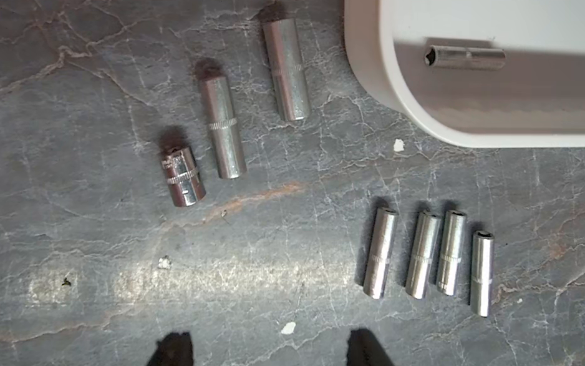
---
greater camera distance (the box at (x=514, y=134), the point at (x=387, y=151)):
point at (x=387, y=151)
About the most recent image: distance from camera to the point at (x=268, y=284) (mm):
243
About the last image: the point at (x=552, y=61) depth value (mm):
263
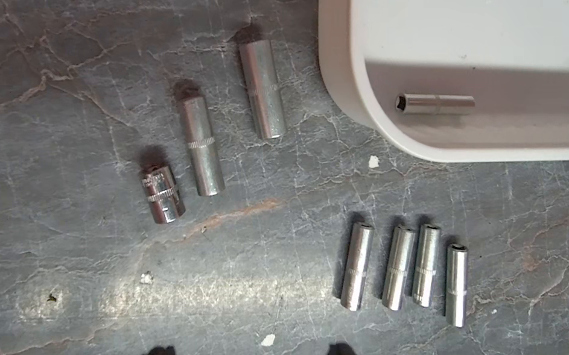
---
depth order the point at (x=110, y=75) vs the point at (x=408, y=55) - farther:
point at (x=408, y=55)
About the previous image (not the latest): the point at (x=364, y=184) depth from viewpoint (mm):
247
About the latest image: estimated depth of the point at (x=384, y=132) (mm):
172
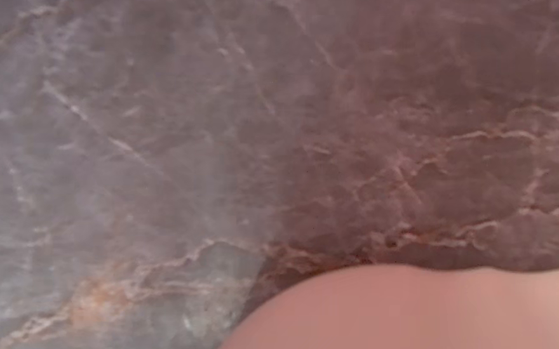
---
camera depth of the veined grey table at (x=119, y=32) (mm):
89
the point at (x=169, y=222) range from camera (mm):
100
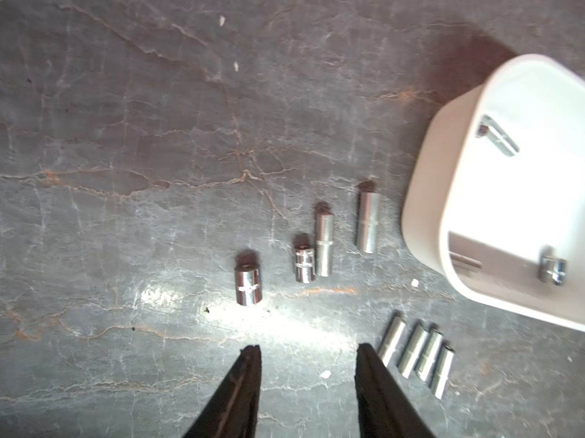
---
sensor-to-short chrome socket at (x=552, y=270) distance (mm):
249
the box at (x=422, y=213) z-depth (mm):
178
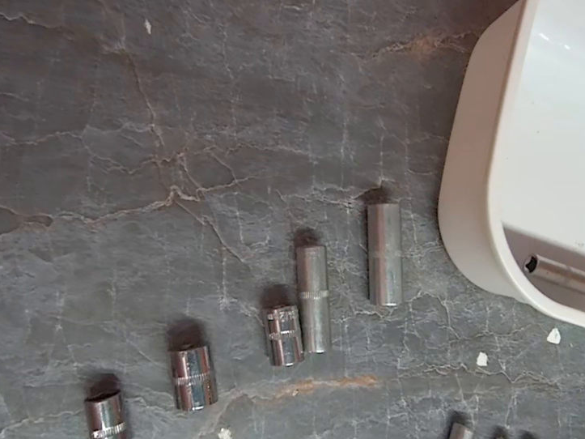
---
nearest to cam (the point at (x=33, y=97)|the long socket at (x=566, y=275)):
point at (x=33, y=97)
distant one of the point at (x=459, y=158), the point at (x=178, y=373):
point at (x=459, y=158)
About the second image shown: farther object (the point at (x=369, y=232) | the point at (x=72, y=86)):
point at (x=369, y=232)
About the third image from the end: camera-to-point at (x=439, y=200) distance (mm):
84
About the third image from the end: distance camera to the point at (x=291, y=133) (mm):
87
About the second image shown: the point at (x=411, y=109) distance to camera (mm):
236
